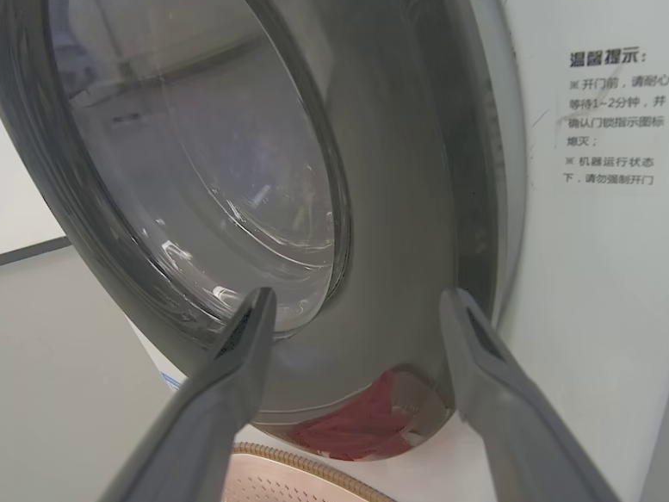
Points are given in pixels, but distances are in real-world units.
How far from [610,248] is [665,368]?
2.26 inches

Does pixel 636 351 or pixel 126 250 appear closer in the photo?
pixel 636 351

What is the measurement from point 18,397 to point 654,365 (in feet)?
3.241

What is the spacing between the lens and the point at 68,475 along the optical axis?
0.623 m

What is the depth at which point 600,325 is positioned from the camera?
0.168m

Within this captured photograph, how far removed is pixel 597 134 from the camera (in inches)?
5.25

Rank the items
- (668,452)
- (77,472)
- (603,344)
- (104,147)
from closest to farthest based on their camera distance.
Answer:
1. (603,344)
2. (104,147)
3. (668,452)
4. (77,472)

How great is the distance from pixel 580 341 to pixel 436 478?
180 mm

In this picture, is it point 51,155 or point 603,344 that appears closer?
point 603,344

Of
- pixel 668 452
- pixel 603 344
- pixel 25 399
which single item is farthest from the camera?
pixel 25 399

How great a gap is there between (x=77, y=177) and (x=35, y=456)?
533mm

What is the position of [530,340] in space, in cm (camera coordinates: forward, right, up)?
(19.2, 8.9, -4.1)

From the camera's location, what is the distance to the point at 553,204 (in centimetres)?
15.4

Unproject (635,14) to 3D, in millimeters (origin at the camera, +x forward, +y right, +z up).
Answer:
(112, 85, 67)

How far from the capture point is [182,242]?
391mm

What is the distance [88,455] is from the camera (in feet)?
2.131

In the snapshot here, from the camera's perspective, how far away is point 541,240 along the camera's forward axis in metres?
0.164

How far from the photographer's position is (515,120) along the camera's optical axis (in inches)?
5.66

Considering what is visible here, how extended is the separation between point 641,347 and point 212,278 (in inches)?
12.54

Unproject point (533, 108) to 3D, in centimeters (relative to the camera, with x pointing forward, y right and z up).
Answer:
(14.0, 6.8, 4.9)

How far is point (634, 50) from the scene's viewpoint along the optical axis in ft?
0.382

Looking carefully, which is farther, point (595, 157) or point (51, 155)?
point (51, 155)

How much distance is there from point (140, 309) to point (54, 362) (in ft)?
2.067
